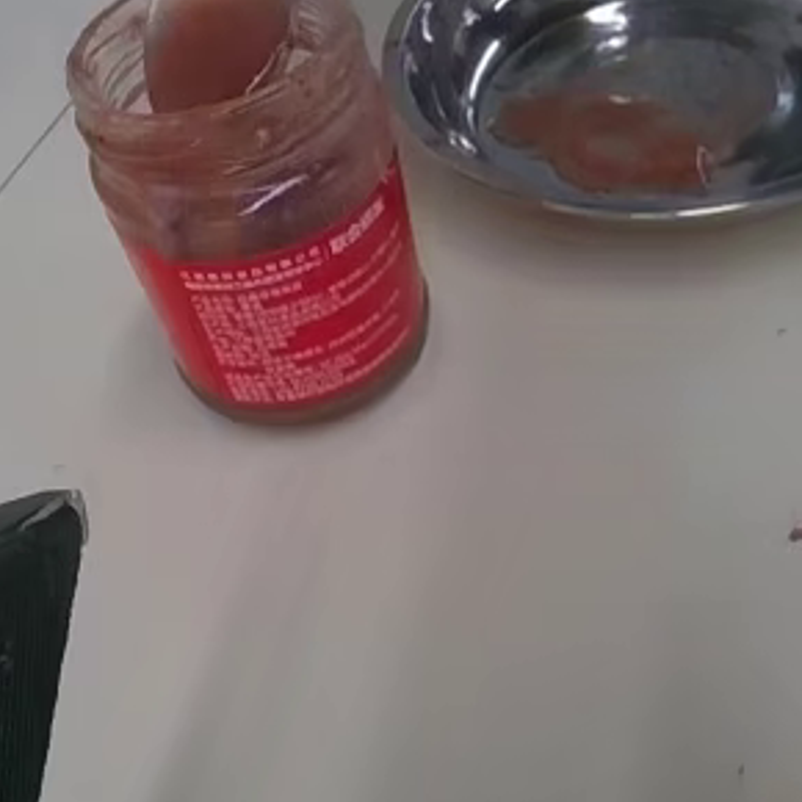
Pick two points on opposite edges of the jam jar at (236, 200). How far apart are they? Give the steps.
Actual size ≈ 5.4 cm
Edges: (118, 233), (395, 158)
Size in pixels = sqrt((395 - 118)^2 + (233 - 158)^2) = 287 px
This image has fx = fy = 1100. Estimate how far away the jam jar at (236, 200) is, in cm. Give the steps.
Depth = focal length * actual size / size in pixels = 1100 * 5.4 / 287 = 20.7 cm
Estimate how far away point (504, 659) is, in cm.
19.6
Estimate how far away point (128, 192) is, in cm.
19.4
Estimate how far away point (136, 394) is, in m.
0.25
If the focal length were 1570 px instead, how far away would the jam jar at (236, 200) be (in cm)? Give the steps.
Depth = focal length * actual size / size in pixels = 1570 * 5.4 / 287 = 29.5 cm
